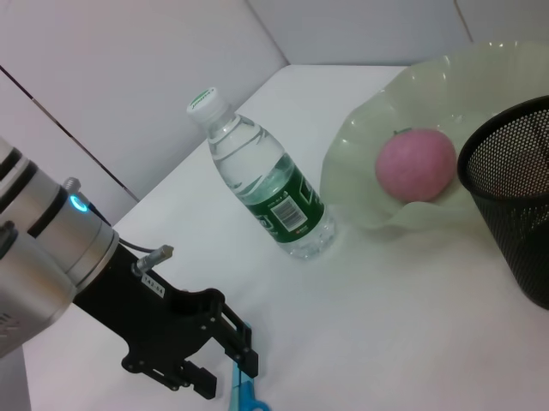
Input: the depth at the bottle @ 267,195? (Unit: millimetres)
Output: ~446 millimeters
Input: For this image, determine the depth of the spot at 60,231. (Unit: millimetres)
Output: ~316 millimeters
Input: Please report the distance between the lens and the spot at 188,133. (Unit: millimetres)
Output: ~885 millimeters
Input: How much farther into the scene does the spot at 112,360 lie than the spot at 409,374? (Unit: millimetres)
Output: ~213 millimeters
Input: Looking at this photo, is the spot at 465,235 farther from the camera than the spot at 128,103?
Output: no
